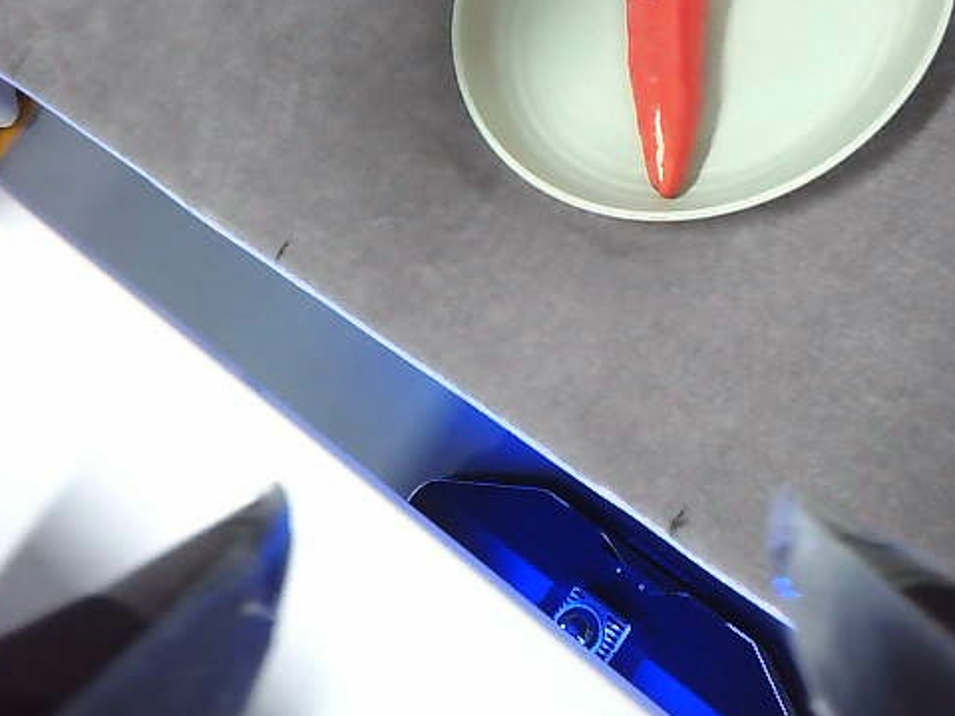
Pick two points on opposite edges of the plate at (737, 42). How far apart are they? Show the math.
Actual size ≈ 19.6 cm
Endpoints: (452, 42), (940, 42)
Size in pixels = 940 − 452 = 488 px
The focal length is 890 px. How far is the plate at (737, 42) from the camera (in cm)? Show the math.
Distance from the camera = focal length × actual size / size in pixels = 890 × 19.6 / 488 = 35.7 cm
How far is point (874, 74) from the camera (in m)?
0.339
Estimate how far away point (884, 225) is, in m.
0.333
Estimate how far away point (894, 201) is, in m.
0.334
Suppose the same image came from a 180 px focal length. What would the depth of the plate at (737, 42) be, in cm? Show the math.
Distance from the camera = focal length × actual size / size in pixels = 180 × 19.6 / 488 = 7.2 cm
